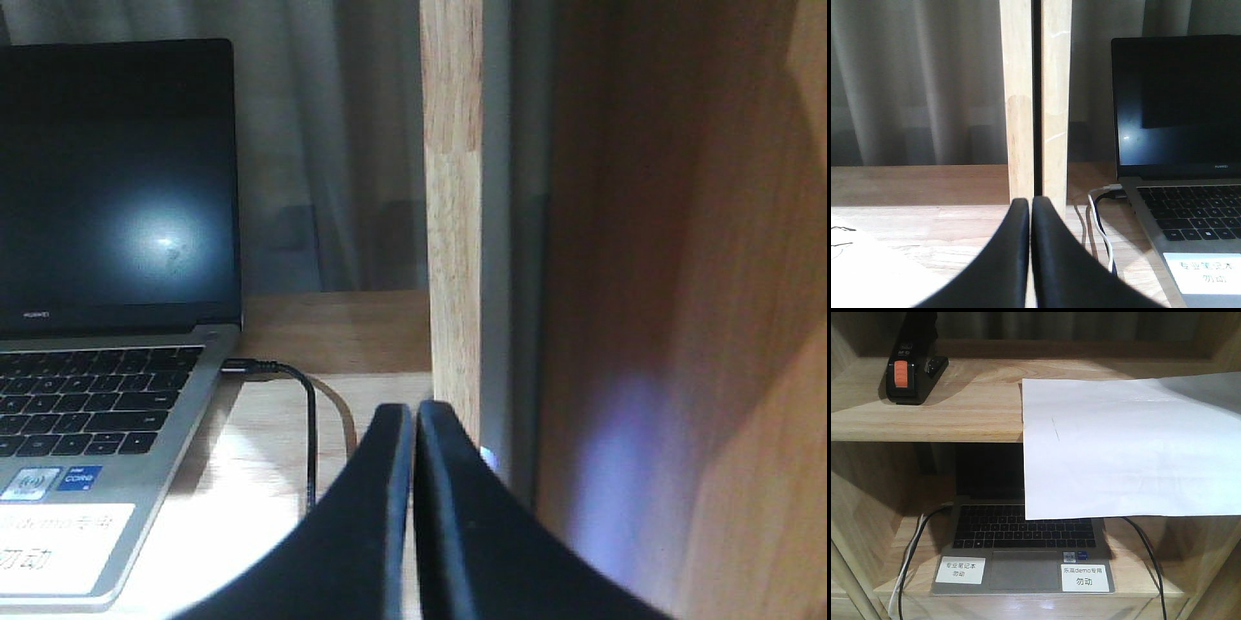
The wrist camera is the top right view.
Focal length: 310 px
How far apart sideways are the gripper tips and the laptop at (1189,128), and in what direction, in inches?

right: 9.4

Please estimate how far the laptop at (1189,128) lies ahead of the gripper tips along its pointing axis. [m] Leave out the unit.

0.332

